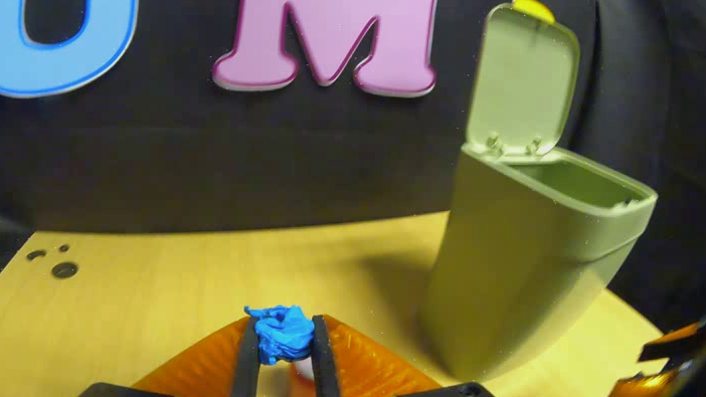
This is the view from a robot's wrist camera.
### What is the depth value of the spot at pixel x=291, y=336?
The depth is 11.6 cm.

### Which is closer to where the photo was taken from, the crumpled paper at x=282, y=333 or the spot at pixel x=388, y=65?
The crumpled paper at x=282, y=333, by the look of it.

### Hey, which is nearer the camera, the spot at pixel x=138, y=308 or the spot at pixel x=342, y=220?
It's the spot at pixel x=138, y=308.

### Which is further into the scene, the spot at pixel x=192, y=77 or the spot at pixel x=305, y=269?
The spot at pixel x=305, y=269 is farther.

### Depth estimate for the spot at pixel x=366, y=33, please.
42.0 cm from the camera.

